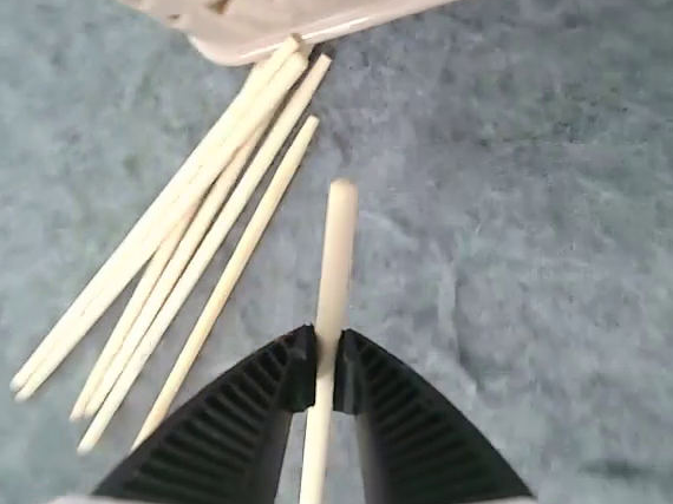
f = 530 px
(1) Is it the case that pixel (148,78) is closer to the camera than pixel (549,478)? Yes or no?
Solution: No.
(2) Depth reading at pixel (445,54)?
Solution: Around 17.0 cm.
(3) Pixel (148,78) from pixel (576,87), distance?
Solution: Around 15.2 cm.
(4) What distance separates pixel (296,50) from the camera?
Solution: Around 17.9 cm.
(5) Where along the depth axis is pixel (629,200), counting from the camera?
Solution: Around 15.9 cm.
(6) How far from the camera would you say pixel (667,436) is?
Solution: Around 16.6 cm.
